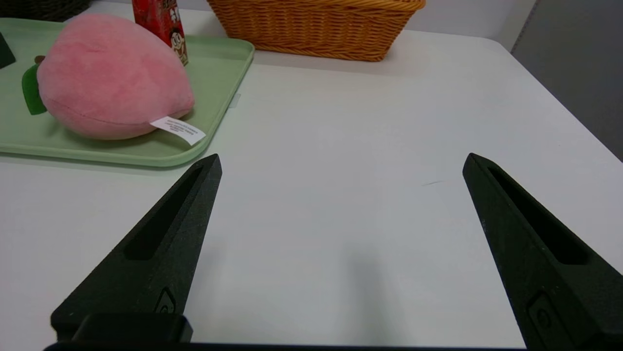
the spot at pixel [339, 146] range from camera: 12 inches.
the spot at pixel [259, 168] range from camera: 11 inches.
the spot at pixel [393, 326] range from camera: 7 inches.
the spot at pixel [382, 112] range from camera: 14 inches.
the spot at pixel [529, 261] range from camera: 3 inches.
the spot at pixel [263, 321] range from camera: 7 inches.
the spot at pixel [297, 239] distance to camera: 9 inches.
